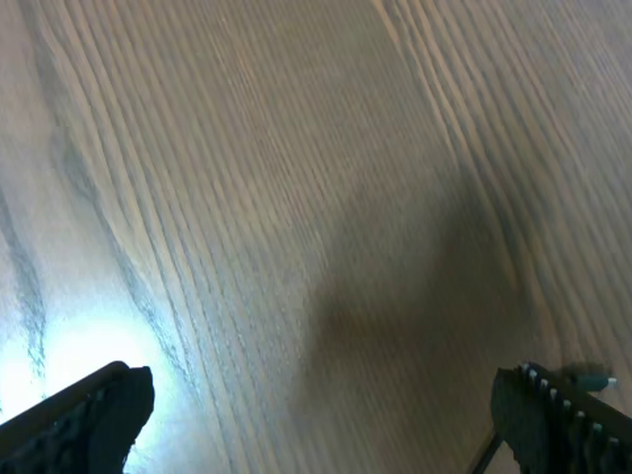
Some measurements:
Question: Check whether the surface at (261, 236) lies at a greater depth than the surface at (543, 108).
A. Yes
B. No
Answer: B

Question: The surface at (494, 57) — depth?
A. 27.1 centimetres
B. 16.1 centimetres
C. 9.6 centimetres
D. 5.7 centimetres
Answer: A

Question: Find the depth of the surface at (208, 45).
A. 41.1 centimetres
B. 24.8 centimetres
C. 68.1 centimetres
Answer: B

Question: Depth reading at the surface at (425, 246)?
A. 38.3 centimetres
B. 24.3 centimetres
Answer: B

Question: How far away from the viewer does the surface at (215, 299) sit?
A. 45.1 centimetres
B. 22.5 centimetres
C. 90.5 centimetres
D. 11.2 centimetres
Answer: B

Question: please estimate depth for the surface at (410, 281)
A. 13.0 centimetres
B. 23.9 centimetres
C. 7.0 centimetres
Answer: B

